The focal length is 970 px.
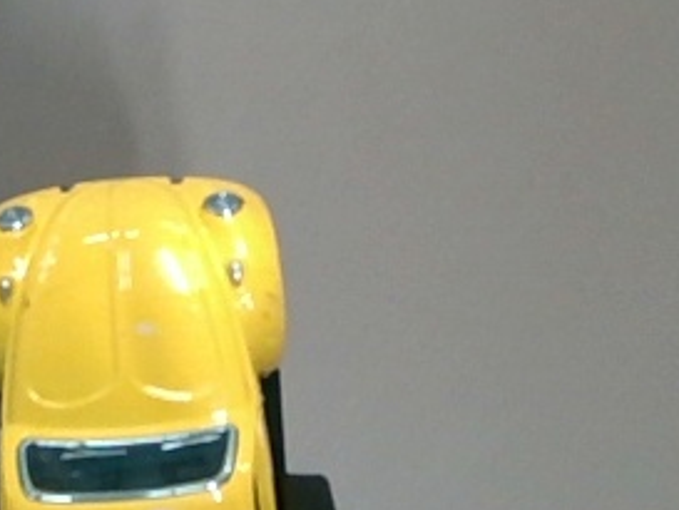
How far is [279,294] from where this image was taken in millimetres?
144

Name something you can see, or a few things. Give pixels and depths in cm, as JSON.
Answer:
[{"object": "car", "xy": [128, 459], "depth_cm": 12.7}]

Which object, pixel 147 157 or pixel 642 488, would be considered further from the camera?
pixel 642 488

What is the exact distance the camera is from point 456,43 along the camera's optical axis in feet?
0.853

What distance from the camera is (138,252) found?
5.15 inches

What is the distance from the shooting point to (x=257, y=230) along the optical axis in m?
0.143

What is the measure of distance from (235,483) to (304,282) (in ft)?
0.402

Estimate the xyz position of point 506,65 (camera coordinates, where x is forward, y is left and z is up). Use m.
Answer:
(0.264, -0.044, 0.051)

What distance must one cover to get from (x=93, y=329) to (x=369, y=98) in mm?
142

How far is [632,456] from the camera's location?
27.8cm

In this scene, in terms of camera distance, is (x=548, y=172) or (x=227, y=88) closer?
(x=227, y=88)

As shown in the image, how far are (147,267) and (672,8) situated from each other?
0.659 ft

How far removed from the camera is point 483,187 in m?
0.263

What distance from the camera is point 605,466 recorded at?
0.276 m

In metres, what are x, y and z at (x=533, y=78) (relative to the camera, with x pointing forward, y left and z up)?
(0.266, -0.051, 0.048)

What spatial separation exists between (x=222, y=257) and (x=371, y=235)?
0.119 meters

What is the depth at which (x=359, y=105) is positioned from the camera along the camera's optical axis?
9.96 inches

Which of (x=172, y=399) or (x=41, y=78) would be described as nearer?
(x=172, y=399)
